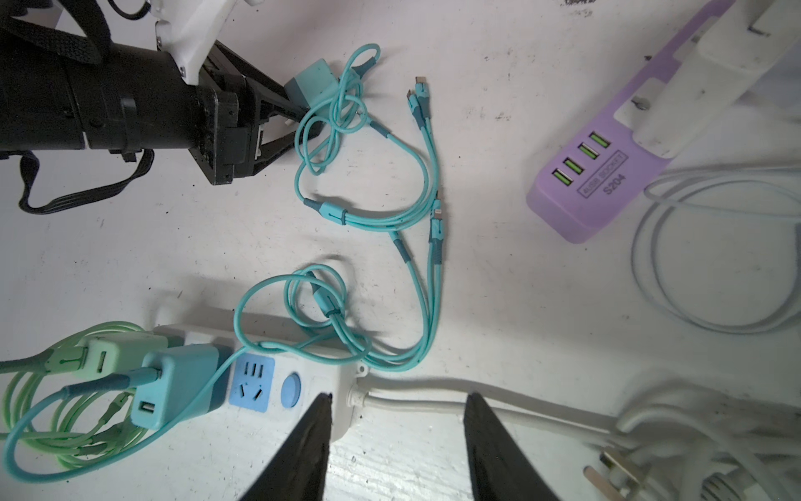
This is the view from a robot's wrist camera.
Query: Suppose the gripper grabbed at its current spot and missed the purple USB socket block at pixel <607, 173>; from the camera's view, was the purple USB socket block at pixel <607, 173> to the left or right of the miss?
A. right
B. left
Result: A
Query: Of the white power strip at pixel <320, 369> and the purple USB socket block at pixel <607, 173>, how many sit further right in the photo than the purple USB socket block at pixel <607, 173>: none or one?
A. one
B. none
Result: B
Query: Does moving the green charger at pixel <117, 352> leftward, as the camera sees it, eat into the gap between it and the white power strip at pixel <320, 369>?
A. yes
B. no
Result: B
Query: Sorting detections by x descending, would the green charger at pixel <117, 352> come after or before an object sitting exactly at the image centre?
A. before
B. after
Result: B
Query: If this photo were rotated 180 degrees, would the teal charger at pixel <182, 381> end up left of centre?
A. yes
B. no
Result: B
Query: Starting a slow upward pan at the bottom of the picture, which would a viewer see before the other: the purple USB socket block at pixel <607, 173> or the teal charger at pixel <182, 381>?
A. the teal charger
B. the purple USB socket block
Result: A
